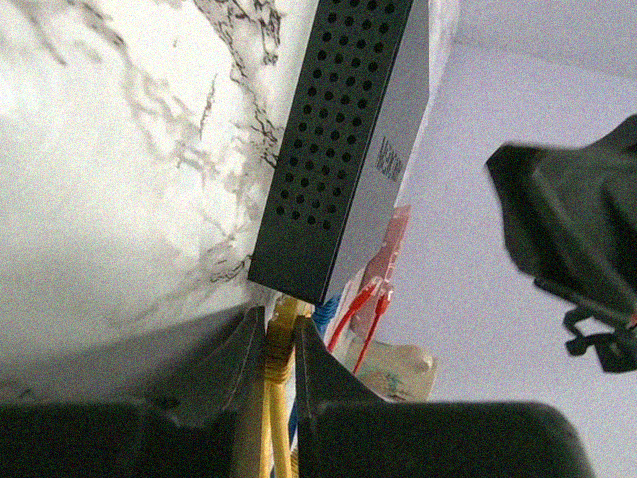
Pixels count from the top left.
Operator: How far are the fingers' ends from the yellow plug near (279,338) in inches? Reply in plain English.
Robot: The yellow plug near (279,338) is located 0.4 inches from the end effector's fingertips.
